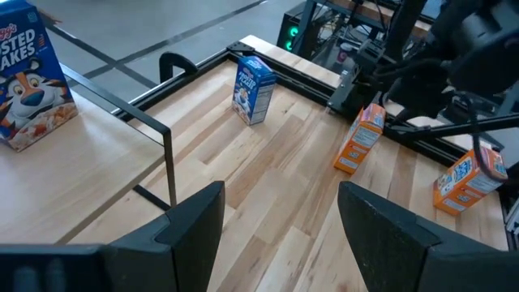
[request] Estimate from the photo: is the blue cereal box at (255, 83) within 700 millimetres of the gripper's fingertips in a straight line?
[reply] Yes.
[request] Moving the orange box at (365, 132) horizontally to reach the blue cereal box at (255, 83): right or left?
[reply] left
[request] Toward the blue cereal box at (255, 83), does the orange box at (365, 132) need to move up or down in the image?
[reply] up
